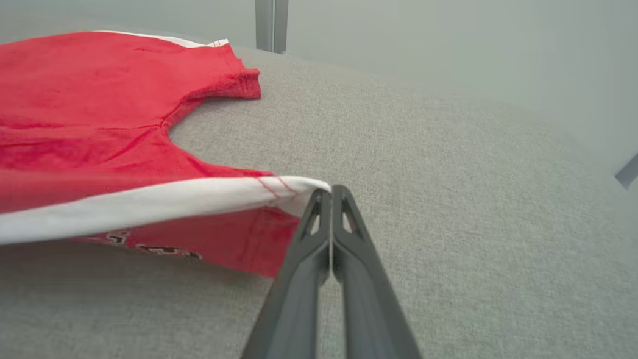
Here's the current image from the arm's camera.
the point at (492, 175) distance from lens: 0.267 m.
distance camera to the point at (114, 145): 0.204 m.
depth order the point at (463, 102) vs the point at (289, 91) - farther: The point at (463, 102).
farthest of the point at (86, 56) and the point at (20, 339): The point at (86, 56).
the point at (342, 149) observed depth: 0.256 m.
